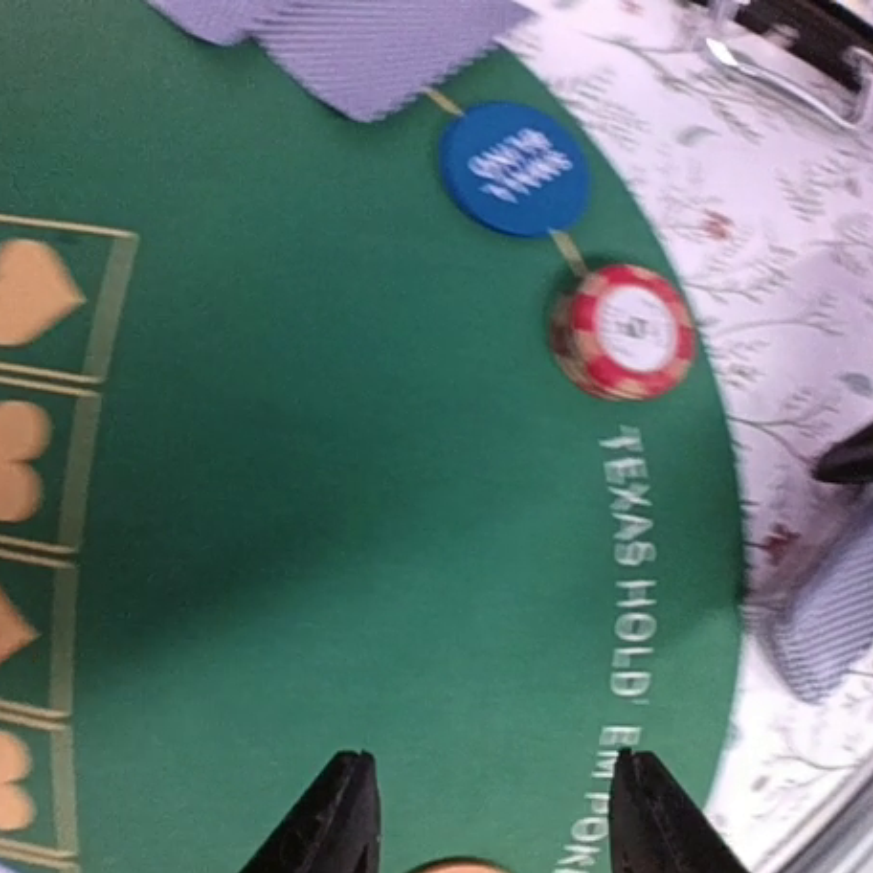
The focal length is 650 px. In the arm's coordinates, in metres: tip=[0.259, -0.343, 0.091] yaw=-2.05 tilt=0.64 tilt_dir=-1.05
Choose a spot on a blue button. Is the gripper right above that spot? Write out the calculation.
Blue button: at (514, 171)
Going straight down, the gripper lands at: (382, 663)
Offset right in the image ~ 0.037 m
Offset up in the image ~ 0.145 m
Image right, in the arm's axes = (cos(yaw), sin(yaw)) = (cos(-2.05), sin(-2.05)) = (-0.461, -0.887)
Image up, in the arm's axes = (-sin(yaw), cos(yaw)) = (0.887, -0.461)
Move = offset right * image right + offset up * image up = 0.037 * (-0.461, -0.887) + 0.145 * (0.887, -0.461) = (0.112, -0.100) m
Goal = tip + move = (0.259, -0.343) + (0.112, -0.100) = (0.371, -0.443) m
Distance to move = sqrt(0.112**2 + (-0.100)**2) = 0.150 m
Lined up (within 0.02 m)? 0.150 >= 0.02, so no
